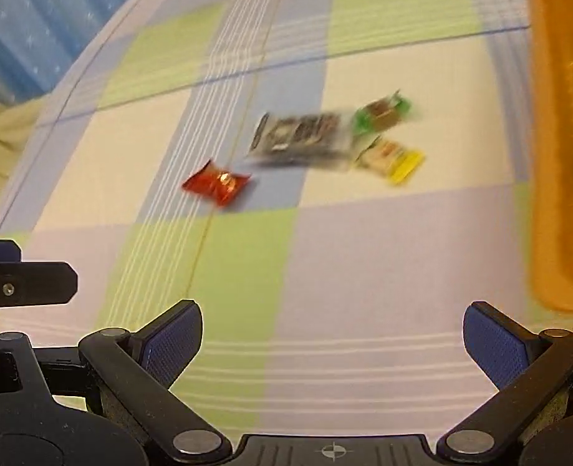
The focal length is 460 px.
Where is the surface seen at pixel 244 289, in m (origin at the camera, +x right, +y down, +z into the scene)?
(-0.028, 0.037, 0.304)

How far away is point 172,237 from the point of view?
1.171 ft

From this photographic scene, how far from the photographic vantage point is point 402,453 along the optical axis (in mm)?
56

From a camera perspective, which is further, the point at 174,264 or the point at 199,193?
the point at 199,193

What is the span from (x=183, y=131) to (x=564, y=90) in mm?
332

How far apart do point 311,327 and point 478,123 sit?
0.609ft

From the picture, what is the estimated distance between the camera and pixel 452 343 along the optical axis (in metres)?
0.23

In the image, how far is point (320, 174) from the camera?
0.34m

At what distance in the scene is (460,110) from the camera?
322mm

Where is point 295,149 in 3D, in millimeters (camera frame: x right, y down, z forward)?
(6, -60, 335)

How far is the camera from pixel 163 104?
47.5 cm

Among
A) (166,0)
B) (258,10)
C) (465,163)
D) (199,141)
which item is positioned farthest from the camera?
(166,0)

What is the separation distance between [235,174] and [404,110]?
136mm

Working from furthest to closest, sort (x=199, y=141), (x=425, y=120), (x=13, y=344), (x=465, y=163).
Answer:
(x=199, y=141) > (x=425, y=120) > (x=465, y=163) > (x=13, y=344)

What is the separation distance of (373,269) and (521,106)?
166mm

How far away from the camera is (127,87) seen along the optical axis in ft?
1.74

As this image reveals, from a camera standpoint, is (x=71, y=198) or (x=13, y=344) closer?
(x=13, y=344)

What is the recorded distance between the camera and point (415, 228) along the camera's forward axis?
0.927ft

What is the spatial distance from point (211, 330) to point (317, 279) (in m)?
0.08

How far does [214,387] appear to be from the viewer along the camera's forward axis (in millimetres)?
271

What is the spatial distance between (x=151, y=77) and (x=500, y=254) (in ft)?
1.44

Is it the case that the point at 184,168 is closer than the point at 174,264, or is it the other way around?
the point at 174,264

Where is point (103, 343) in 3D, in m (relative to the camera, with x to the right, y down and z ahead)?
(-0.038, 0.023, 0.089)
